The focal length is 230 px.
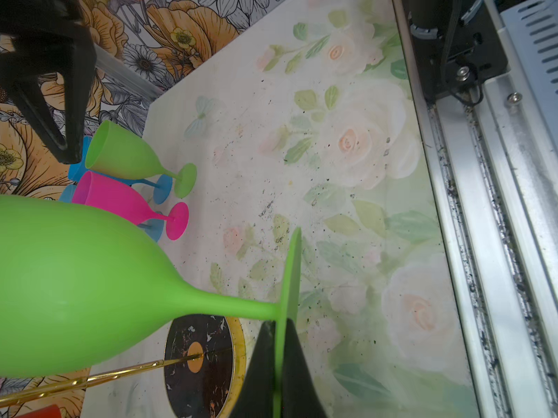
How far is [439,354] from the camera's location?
0.686ft

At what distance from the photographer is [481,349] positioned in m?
0.197

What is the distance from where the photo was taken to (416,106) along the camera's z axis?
0.889ft

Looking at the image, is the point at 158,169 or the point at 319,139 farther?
the point at 158,169

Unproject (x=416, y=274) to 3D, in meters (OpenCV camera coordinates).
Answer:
(0.134, 0.059, 0.232)

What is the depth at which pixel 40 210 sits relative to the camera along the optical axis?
0.098 meters

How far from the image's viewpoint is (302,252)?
30.8 cm

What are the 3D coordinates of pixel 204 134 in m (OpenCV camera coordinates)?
(-0.166, -0.154, 0.517)

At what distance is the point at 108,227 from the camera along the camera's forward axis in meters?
0.106

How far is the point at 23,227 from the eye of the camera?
9.2 centimetres

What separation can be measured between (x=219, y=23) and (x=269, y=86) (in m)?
0.318

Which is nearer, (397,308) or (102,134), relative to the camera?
(397,308)

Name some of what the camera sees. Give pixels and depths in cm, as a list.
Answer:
- metal rail [494, 217]: 21.1 cm

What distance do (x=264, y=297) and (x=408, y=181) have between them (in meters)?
0.224

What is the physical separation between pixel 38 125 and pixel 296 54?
375 mm

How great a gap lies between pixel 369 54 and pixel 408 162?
16.7 cm

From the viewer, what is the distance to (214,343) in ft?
1.077

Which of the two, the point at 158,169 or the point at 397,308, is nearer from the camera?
the point at 397,308
